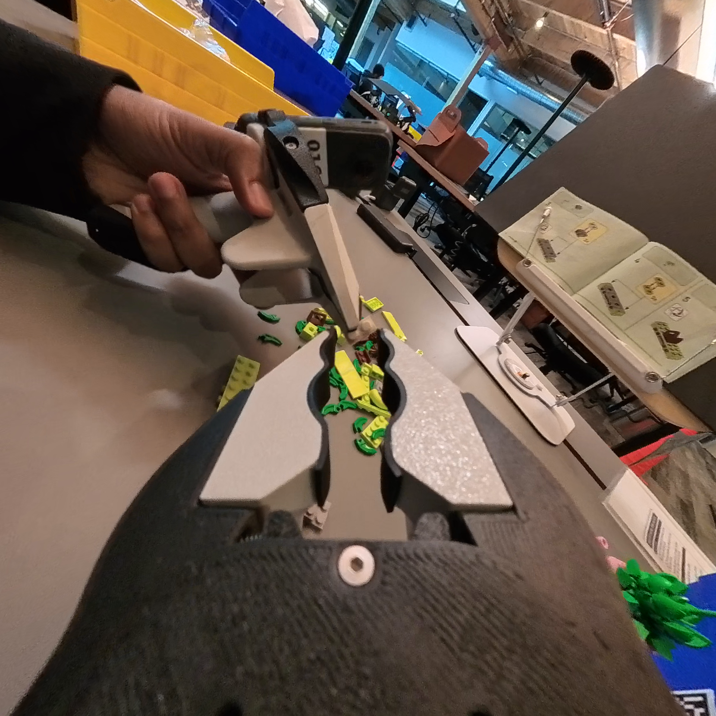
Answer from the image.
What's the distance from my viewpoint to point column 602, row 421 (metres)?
3.083 m.
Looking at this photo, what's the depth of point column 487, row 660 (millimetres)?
41 mm.
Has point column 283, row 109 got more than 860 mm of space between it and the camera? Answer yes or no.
No.
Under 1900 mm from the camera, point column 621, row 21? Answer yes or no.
No.
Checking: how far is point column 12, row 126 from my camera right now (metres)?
0.158 m.
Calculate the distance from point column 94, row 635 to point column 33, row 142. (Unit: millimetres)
242 mm.
